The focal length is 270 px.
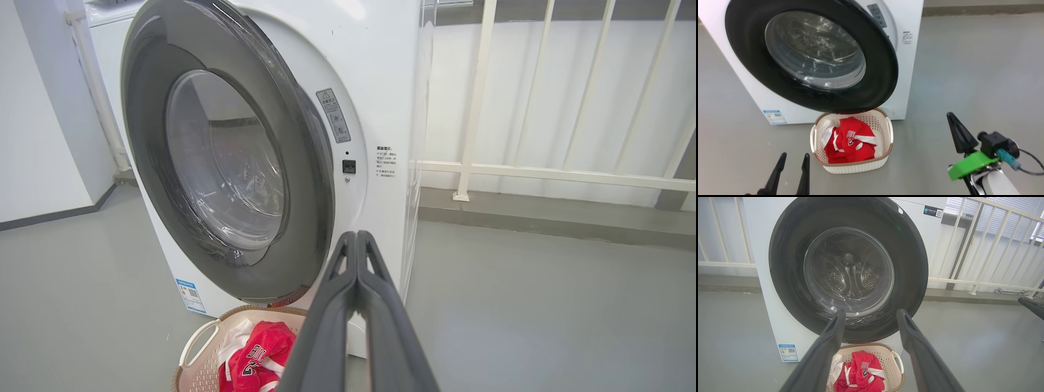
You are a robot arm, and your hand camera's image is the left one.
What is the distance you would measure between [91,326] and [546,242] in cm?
162.2

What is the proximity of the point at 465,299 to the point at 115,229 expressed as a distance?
162.6 centimetres

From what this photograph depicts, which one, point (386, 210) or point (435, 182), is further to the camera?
point (435, 182)

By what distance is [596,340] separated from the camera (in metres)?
0.661

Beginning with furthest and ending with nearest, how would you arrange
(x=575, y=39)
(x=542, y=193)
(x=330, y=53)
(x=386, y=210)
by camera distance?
(x=542, y=193) → (x=575, y=39) → (x=386, y=210) → (x=330, y=53)

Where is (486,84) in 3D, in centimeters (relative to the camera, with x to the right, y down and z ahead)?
(63.0, -60.2, 117.7)

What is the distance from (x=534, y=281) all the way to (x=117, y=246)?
1.681 m

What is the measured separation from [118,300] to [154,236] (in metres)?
0.442

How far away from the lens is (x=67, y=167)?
1452 mm

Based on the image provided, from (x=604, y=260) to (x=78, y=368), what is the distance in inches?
66.18

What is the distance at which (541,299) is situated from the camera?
803mm

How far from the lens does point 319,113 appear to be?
0.421 meters

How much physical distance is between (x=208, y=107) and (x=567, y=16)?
53.21 inches

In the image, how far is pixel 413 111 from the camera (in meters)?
0.370

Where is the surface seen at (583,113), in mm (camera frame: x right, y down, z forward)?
(970, -427, 1052)

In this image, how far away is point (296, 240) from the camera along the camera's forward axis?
38.7cm

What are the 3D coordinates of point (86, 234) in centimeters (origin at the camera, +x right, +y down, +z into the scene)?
(-129.7, 7.7, 129.2)

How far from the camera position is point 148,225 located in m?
1.339

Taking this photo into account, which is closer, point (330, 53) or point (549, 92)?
point (330, 53)

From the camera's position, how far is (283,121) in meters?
0.310

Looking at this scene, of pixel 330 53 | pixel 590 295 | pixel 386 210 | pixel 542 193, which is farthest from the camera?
pixel 542 193

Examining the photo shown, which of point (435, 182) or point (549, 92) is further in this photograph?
point (435, 182)

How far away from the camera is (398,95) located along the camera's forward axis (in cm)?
35.9
